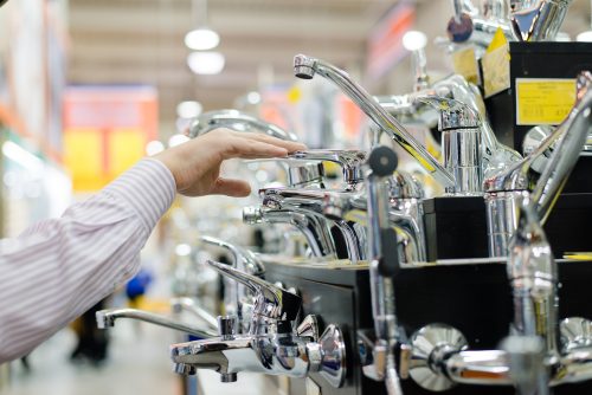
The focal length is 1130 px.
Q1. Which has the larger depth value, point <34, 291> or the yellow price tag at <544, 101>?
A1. the yellow price tag at <544, 101>

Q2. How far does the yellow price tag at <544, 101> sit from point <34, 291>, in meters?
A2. approx. 0.72 m

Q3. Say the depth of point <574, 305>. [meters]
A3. approx. 1.26 m

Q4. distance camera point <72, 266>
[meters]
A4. approx. 1.21 m

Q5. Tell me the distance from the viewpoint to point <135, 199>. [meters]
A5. approx. 1.25 m

